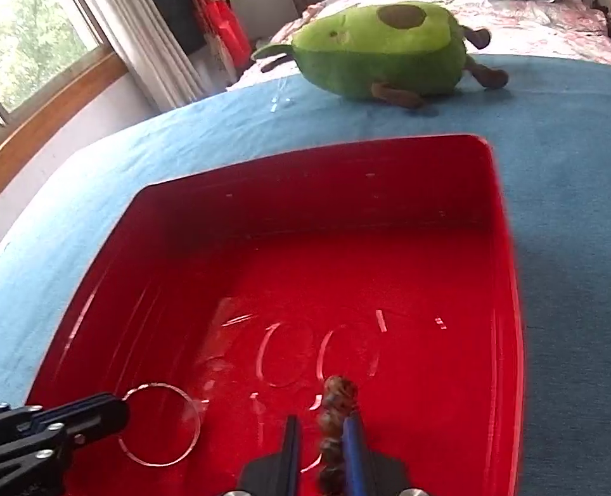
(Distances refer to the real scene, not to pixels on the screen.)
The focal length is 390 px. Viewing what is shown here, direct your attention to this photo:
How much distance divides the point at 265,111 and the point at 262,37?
2.375m

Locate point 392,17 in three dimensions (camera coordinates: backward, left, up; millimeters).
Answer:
(-340, -82, 239)

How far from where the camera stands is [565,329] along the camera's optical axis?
170mm

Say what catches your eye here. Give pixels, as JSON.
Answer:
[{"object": "silver ring", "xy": [158, 423]}]

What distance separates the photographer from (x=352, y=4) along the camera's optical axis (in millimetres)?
1913

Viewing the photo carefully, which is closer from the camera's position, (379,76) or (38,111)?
(379,76)

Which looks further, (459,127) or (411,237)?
(459,127)

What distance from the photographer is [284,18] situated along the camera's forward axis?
7.708 ft

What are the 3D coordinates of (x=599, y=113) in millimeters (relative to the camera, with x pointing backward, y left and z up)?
(-286, -279, 150)

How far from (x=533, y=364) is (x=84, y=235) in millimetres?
487

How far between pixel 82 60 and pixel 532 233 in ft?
6.661

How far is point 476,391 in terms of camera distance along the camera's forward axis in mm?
166

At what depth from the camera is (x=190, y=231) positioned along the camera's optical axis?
12.04 inches

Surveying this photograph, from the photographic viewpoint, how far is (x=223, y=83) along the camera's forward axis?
2.172 meters

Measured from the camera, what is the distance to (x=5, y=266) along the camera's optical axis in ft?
1.702

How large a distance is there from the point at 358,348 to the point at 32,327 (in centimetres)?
36.6

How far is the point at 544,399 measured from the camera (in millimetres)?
151
